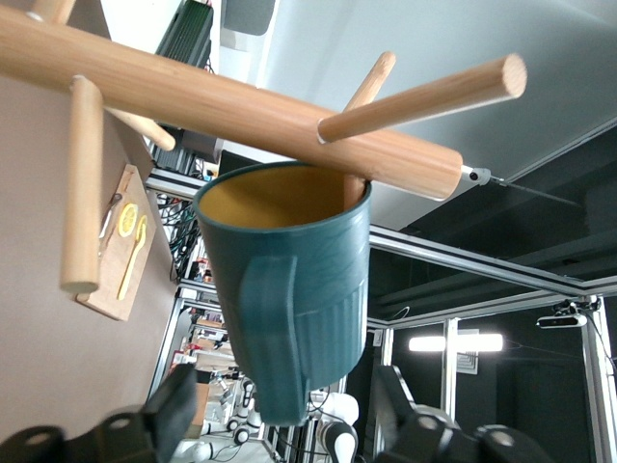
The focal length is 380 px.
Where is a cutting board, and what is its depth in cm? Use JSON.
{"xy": [103, 301], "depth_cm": 64.4}
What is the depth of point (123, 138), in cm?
59.3
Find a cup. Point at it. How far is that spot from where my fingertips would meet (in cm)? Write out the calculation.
Where the fingertips would meet: at (288, 376), depth ~ 16.4 cm
Cup: at (287, 251), depth ~ 14.2 cm
Ahead = object depth - fingertip depth = 14.2 - 16.4 = -2.2 cm
Right of the fingertips ~ 0.1 cm
Down from the fingertips ~ -5.6 cm
Straight-line distance = sqrt(ahead**2 + right**2 + down**2) = sqrt((-2.2)**2 + 0.1**2 + (-5.6)**2) = 6.0 cm
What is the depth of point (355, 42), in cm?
251.5
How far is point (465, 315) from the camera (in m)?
1.443
